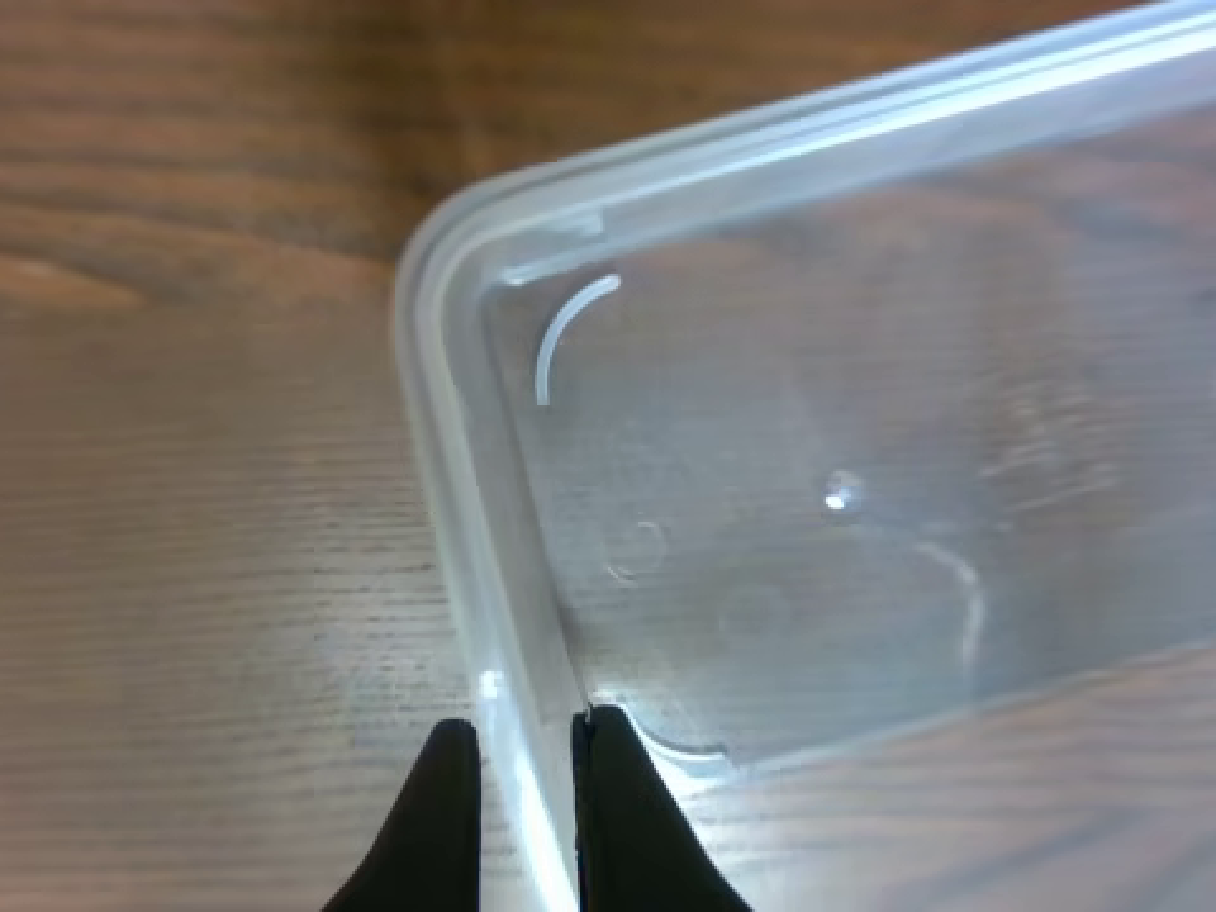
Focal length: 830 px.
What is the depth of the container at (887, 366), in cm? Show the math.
Real size ≈ 18.6 cm
Edge pixels: (849, 87), (1013, 702)
Apparent size = √((1013 − 849)² + (702 − 87)²) = 636 px
Depth = focal length × real size / apparent size = 830 × 18.6 / 636 = 24.3 cm
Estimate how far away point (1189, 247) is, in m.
0.23
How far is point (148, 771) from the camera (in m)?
0.23
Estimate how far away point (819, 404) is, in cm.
22.7
